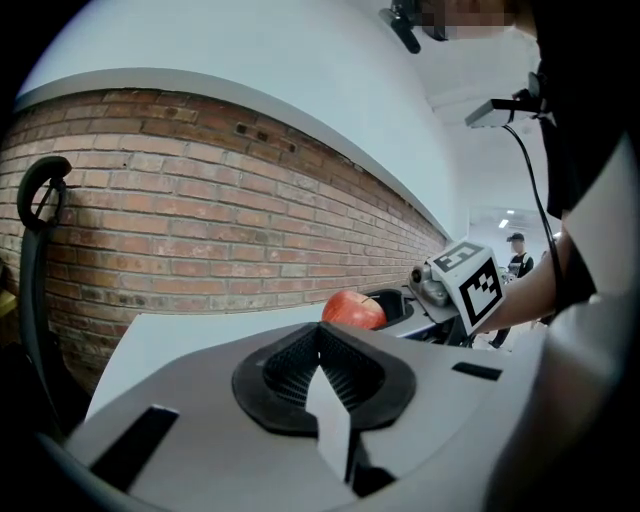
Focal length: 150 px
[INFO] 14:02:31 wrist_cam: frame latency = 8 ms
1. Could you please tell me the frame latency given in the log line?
The frame latency in the log line is 8 ms.
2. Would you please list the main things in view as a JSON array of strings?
["red apple", "white table", "brick wall", "gripper", "black-and-white marker", "person's arm", "person in a cap", "black cable"]
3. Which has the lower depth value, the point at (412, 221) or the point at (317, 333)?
the point at (317, 333)
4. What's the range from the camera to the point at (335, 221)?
about 26.9 in
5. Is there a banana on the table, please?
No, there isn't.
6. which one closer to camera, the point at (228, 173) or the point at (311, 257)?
the point at (228, 173)
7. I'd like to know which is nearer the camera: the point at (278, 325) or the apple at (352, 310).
the apple at (352, 310)
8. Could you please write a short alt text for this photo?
Wrist-camera view of a table beside a brick wall
